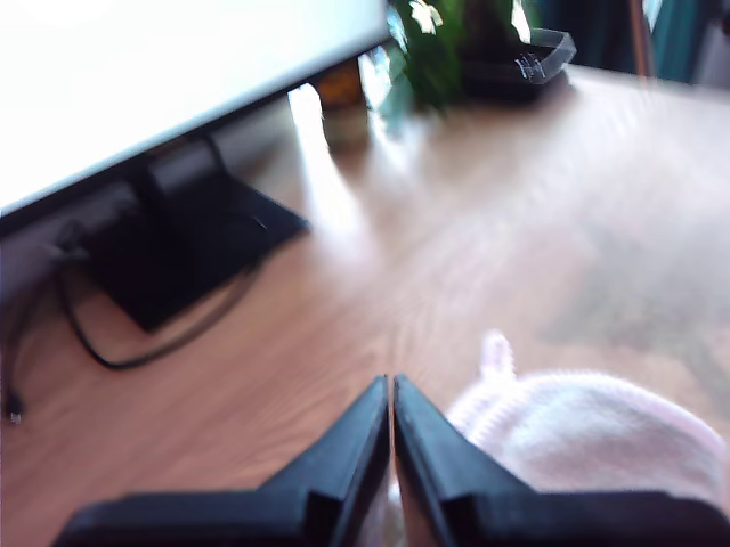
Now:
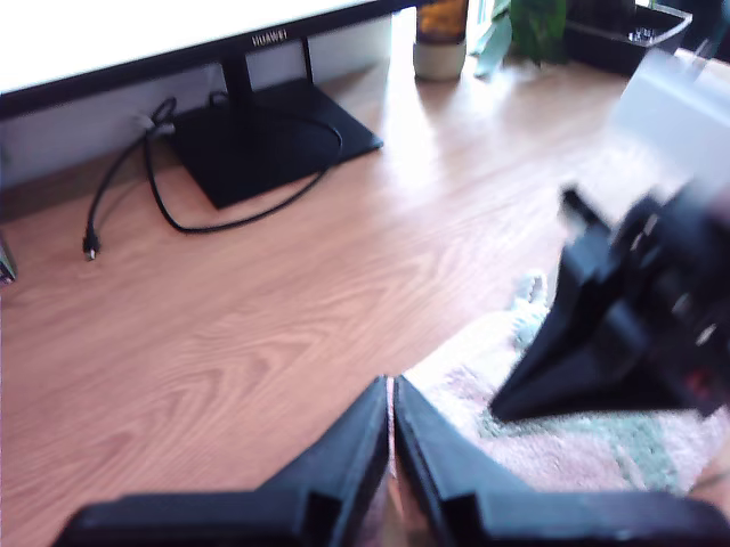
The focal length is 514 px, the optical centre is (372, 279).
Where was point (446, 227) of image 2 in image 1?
[394, 302]
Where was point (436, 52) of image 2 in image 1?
[343, 122]
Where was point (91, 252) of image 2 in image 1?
[14, 416]
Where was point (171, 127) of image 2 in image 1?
[82, 251]
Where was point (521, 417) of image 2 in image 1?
hidden
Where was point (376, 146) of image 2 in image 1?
[304, 227]
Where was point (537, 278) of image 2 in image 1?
[499, 344]
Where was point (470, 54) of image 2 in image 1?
[377, 117]
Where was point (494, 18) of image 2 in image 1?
[394, 81]
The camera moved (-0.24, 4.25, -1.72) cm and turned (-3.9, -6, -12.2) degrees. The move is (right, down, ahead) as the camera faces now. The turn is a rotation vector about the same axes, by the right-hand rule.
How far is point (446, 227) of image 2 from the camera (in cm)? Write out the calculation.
In image 1: (394, 302)
Lens distortion: small
Without the rotation = (394, 302) rotated by (3.9, 6, 12.2) degrees = (446, 277)
Shift in y = 277 - 227 = 50 px
Pixels from centre = 277 - 279 = -2 px
Depth = (focal length × move down - pixels from centre × move ahead) / shift = (514 × 4.25 - (-2) × (-1.72)) / 50 = (2184.5 - 3.44) / 50 = 2181.06 / 50 = 43.6 cm
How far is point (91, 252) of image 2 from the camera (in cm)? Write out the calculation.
In image 1: (14, 416)
Lens distortion: small
Without the rotation = (14, 416) rotated by (3.9, 6, 12.2) degrees = (76, 305)
Shift in y = 305 - 252 = 53 px
Pixels from centre = 305 - 279 = 26 px
Depth = (focal length × move down - pixels from centre × move ahead) / shift = (514 × 4.25 - 26 × (-1.72)) / 53 = (2184.5 - (-44.72)) / 53 = 2229.22 / 53 = 42.1 cm
